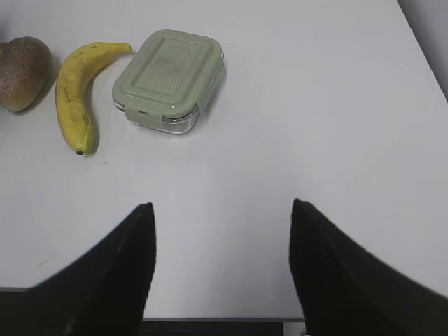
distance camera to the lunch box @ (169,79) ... 40.1 cm
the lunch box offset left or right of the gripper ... 5.6 cm to the left
